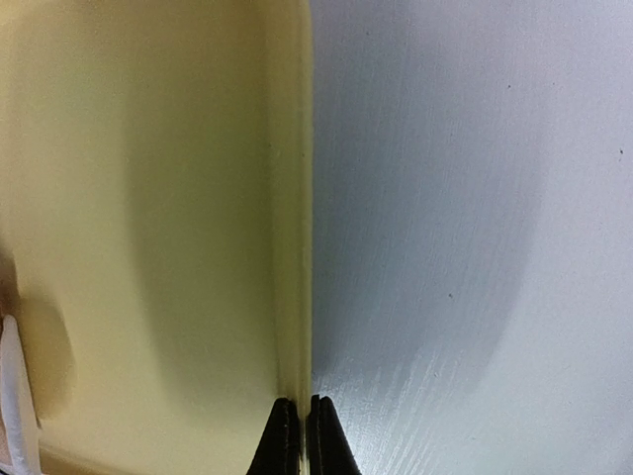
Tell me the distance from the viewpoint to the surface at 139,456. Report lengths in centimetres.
12.2 centimetres

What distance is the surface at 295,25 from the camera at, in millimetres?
70 millimetres

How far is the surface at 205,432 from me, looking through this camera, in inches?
4.4 inches

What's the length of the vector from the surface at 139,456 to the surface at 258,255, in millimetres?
121 millimetres

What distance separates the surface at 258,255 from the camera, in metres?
0.089 metres

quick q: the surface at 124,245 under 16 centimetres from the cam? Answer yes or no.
yes

